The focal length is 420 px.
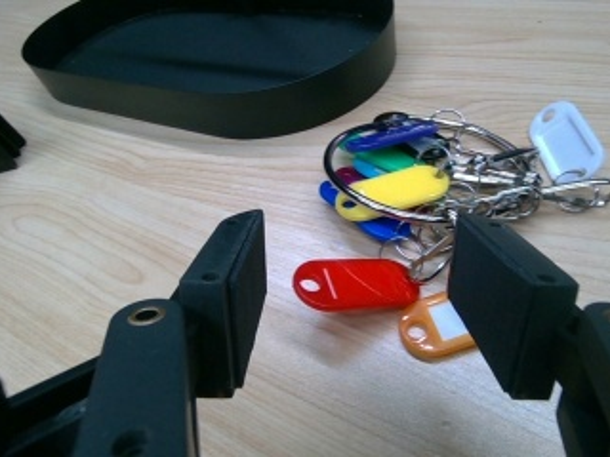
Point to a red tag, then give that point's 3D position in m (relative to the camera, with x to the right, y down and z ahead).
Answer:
(355, 284), at (0.018, 0.019, 0.143)

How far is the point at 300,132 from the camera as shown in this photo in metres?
0.231

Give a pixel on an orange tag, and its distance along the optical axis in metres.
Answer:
(433, 330), 0.138 metres

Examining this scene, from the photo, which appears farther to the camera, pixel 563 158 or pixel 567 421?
pixel 563 158

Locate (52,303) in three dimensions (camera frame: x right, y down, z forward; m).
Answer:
(-0.111, 0.033, 0.187)

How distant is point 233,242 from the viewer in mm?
87

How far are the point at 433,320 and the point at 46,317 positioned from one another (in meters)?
0.161

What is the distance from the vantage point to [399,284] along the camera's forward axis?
0.148m

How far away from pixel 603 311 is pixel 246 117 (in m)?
0.192

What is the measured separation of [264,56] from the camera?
297mm

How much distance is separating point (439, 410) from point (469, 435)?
1.1 centimetres

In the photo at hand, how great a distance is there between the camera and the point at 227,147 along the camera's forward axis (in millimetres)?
235

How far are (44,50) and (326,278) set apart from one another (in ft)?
1.115

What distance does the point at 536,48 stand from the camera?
9.36 inches

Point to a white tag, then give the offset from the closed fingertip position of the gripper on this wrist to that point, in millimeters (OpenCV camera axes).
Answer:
(565, 141), offset (98, -44, 60)

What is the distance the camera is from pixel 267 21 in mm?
330

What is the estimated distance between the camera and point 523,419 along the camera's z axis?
0.388 feet

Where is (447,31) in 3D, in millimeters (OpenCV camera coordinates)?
(95, -132, 271)

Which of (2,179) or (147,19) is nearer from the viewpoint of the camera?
(2,179)

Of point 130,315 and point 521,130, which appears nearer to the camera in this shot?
point 130,315
